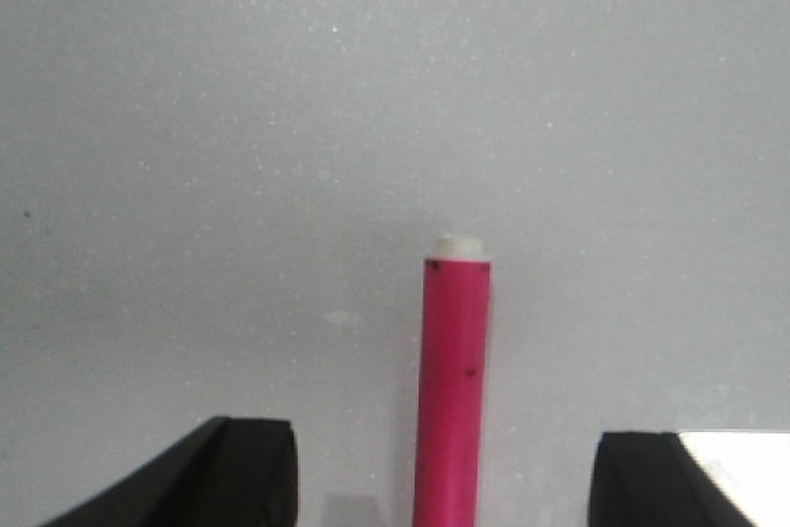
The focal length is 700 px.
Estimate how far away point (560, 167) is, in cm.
17.0
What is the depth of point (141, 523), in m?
0.078
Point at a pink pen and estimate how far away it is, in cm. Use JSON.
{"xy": [458, 269], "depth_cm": 15.7}
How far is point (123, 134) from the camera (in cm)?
17.0
